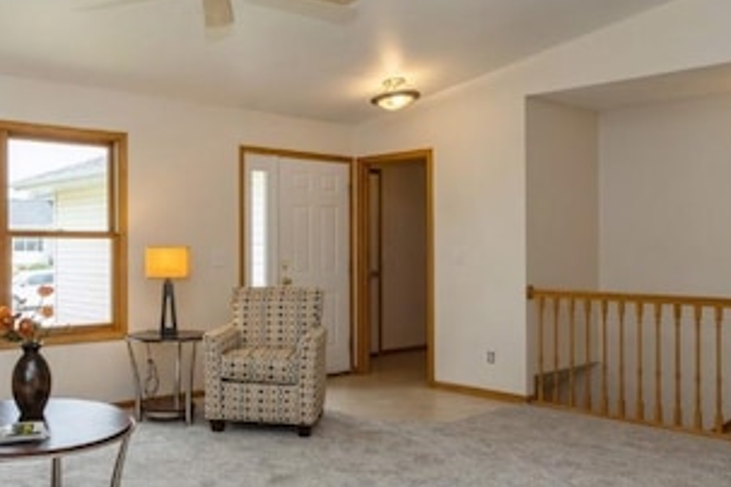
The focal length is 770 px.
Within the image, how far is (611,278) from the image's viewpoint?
7.27 meters

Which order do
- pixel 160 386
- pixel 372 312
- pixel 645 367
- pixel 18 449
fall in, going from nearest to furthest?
pixel 18 449 < pixel 160 386 < pixel 645 367 < pixel 372 312

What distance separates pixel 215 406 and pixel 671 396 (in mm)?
3932

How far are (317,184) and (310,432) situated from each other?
2754mm

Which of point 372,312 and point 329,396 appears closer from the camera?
point 329,396

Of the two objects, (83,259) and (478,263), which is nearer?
(83,259)

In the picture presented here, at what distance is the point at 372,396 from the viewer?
6350 mm

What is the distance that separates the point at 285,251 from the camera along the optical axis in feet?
22.3

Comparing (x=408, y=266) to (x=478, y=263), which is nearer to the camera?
(x=478, y=263)

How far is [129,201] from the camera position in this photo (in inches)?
220

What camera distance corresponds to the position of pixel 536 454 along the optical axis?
4756 millimetres

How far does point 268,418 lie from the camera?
16.3ft

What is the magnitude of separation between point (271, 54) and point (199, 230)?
162 centimetres

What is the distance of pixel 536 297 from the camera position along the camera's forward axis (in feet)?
20.6

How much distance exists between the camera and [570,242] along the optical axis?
6.90 meters

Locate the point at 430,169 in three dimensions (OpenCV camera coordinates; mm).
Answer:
(525, -636, 6887)

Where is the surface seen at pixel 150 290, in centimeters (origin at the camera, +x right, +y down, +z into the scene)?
(-166, 36, 576)

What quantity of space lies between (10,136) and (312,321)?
245 cm

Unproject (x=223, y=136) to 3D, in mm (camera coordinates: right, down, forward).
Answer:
(-1184, -888, 6272)

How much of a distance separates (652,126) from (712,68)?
5.07 ft

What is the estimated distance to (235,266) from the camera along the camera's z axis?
6388mm

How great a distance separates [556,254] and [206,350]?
10.2 ft

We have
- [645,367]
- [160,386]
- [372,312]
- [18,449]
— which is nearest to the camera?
[18,449]
